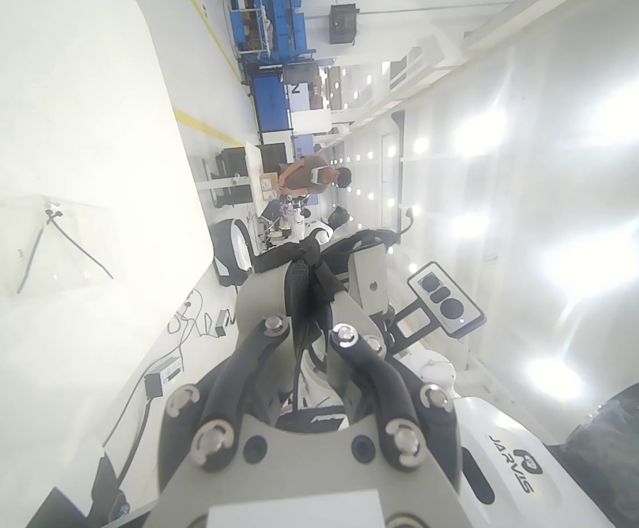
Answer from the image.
point (528,334) behind point (591,108) (depth)	2.2 feet
depth margin point (473,61) over point (437,454)	14.5 feet
camera range to point (448,5)	15.1 feet
